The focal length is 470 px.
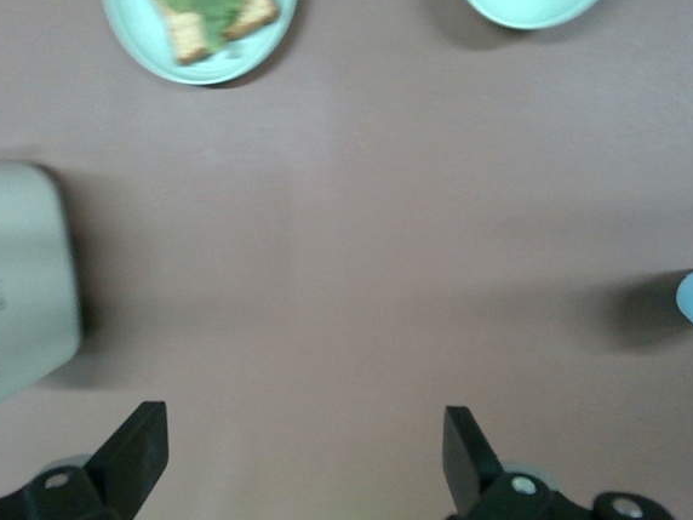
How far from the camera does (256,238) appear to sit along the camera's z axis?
1.727ft

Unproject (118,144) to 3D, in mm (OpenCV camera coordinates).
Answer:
(-261, -131, 525)

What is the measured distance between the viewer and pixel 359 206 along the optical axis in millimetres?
503

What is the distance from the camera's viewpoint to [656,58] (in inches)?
17.19

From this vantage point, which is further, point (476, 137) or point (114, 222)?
point (114, 222)

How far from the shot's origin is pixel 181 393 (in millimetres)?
584

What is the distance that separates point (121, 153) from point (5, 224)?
13.9 cm

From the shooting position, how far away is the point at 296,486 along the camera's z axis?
59.1cm

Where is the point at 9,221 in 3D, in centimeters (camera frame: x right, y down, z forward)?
(-34.1, -3.9, 46.1)

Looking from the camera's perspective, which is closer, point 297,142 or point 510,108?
point 510,108

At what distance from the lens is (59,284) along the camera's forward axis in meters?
0.528

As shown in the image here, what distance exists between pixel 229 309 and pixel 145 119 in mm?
235

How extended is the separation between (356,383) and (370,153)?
262 millimetres

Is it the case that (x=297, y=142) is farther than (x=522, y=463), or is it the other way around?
(x=522, y=463)

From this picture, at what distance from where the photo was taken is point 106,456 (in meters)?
0.117

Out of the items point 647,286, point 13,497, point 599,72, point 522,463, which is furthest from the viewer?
point 522,463

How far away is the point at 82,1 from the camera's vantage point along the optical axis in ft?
1.627

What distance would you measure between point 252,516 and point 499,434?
0.335 meters

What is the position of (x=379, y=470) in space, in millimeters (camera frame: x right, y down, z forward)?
(40, 255, 569)

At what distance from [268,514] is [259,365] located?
0.684ft

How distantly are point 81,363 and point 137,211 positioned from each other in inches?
8.65

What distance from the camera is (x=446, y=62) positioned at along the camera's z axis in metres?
0.461

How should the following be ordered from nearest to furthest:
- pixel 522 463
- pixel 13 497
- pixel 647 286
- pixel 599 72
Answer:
pixel 13 497
pixel 599 72
pixel 647 286
pixel 522 463
